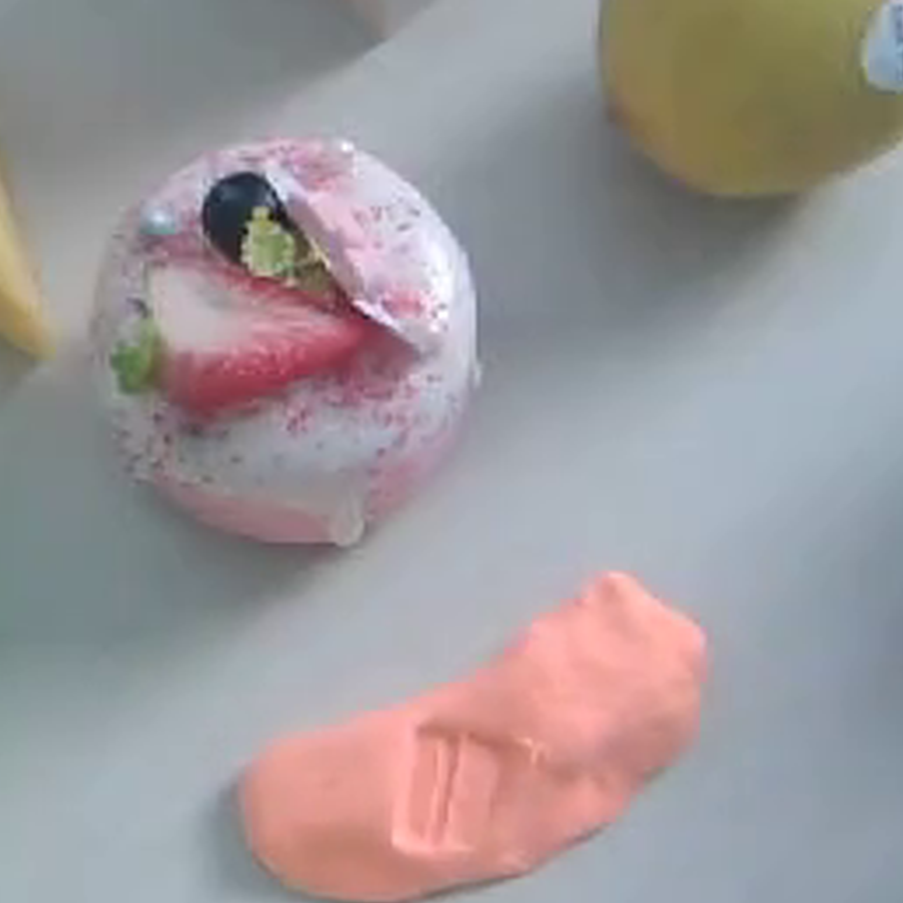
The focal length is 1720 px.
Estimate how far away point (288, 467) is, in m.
0.281
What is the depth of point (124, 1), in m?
0.336
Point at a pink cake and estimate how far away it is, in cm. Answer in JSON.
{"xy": [281, 320], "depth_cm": 26.6}
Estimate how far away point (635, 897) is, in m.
0.296
